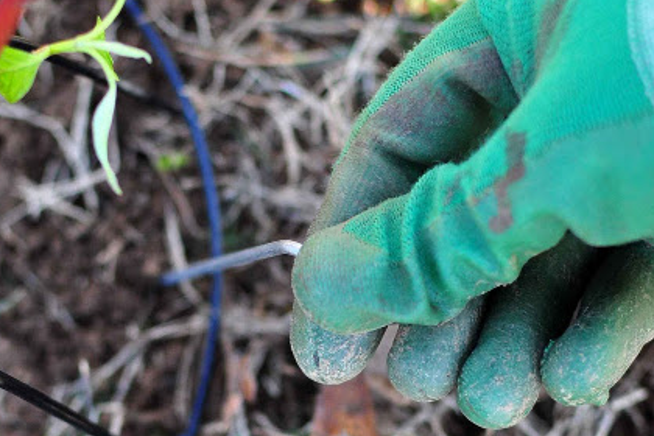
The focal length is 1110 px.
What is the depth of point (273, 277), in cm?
37.5
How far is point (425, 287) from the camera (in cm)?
24.0
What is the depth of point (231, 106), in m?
0.385
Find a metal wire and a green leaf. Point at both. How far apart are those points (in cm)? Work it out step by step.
Metal wire: at (232, 260), depth ~ 30.1 cm
Green leaf: at (103, 133), depth ~ 21.9 cm
Gap across the image ~ 3.1 cm
Depth gap = 30.1 - 21.9 = 8.2 cm
Distance = sqrt(gap across the image**2 + depth gap**2) = sqrt(3.1**2 + 8.2**2) = 8.8 cm
